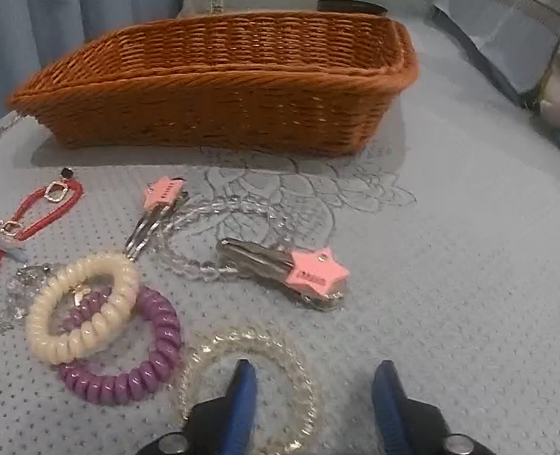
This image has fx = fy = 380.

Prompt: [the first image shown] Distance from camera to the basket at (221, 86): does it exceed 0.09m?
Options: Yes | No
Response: Yes

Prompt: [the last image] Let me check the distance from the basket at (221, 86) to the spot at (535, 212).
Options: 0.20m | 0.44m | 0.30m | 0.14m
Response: 0.20m

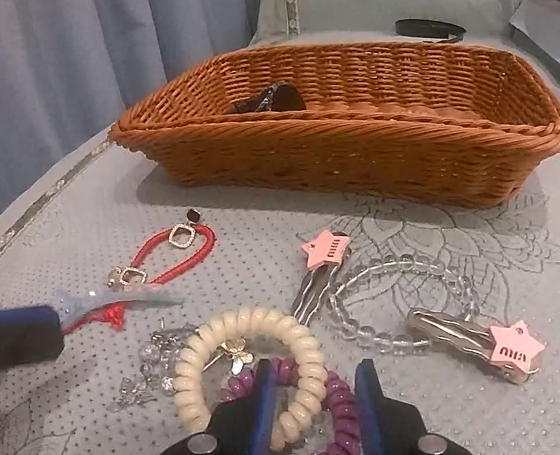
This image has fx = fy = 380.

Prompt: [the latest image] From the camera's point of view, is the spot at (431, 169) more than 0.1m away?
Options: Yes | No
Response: Yes

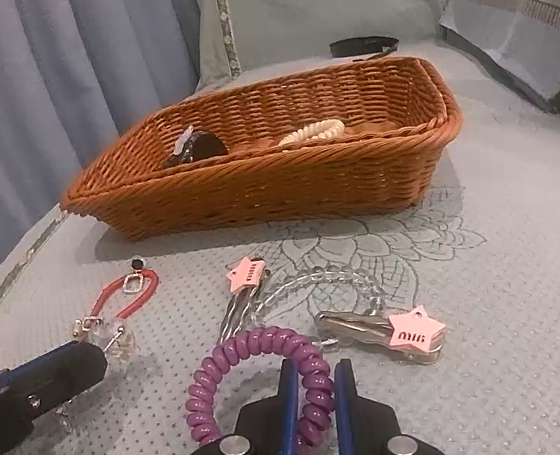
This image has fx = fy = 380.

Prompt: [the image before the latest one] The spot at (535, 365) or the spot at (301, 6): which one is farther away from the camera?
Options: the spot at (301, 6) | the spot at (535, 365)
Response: the spot at (301, 6)

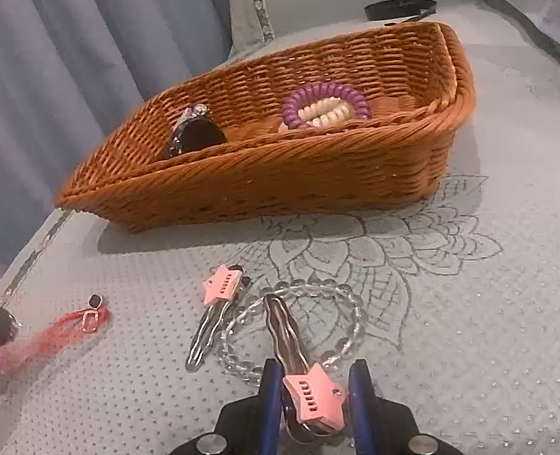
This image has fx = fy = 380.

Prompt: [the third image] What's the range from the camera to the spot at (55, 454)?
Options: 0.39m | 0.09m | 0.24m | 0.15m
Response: 0.15m

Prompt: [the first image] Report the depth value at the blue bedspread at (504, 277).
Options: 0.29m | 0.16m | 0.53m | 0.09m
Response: 0.16m

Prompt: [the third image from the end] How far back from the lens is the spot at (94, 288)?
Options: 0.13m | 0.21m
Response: 0.21m

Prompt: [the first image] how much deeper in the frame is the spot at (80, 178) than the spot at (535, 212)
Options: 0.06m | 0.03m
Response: 0.03m

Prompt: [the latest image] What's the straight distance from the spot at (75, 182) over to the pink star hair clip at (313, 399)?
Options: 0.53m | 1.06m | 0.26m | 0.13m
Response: 0.26m

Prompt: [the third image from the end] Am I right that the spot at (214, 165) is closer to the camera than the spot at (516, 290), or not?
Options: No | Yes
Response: No

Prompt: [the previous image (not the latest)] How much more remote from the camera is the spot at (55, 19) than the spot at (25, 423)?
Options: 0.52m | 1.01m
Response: 0.52m

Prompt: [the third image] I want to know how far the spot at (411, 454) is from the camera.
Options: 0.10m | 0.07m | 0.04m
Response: 0.07m

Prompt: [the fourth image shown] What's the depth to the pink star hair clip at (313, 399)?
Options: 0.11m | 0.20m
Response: 0.11m

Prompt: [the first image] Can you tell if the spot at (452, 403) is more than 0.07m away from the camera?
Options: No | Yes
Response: Yes

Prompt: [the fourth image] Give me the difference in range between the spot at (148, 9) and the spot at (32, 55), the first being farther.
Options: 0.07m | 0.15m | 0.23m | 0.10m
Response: 0.23m

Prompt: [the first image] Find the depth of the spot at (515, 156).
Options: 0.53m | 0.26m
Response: 0.26m

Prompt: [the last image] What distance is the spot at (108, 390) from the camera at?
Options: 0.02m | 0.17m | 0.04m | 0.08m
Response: 0.17m

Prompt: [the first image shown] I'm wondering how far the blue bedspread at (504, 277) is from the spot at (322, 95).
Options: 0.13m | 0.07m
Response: 0.13m

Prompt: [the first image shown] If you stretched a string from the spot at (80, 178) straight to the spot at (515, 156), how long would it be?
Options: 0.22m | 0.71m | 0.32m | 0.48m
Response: 0.32m

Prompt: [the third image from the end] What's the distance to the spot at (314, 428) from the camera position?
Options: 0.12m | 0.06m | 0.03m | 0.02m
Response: 0.12m

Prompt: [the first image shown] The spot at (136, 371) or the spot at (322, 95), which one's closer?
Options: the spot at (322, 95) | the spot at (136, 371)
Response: the spot at (136, 371)

